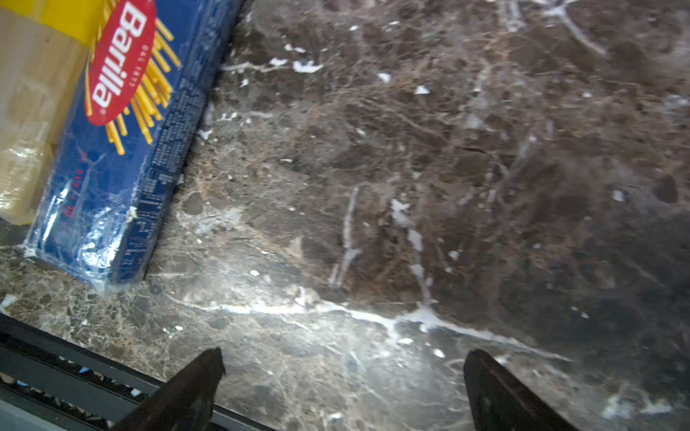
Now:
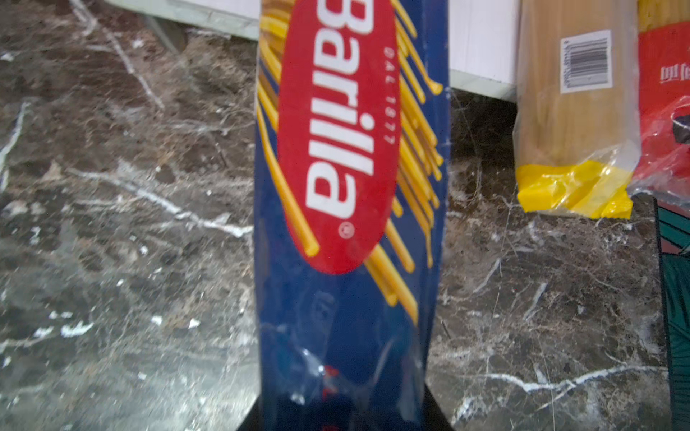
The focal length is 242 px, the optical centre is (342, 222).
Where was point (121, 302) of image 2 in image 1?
[351, 49]
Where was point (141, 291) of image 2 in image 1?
[373, 41]
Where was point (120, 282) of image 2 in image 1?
[353, 27]
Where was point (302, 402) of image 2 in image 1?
moved
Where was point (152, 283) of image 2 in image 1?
[385, 35]
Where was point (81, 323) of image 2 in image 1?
[311, 61]
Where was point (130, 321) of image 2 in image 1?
[358, 72]
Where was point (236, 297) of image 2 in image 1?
[473, 72]
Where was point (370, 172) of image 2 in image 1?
moved
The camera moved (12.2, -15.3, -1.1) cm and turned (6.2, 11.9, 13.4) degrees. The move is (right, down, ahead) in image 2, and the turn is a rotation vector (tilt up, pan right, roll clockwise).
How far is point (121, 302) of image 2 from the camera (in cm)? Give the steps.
Same point in image 1: (351, 49)
Lens distortion: small, but non-square pixels can throw off triangulation
Estimated depth: about 19.3 cm
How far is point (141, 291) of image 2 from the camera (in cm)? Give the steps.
Same point in image 1: (373, 41)
Lens distortion: small, but non-square pixels can throw off triangulation
Estimated depth: about 19.6 cm
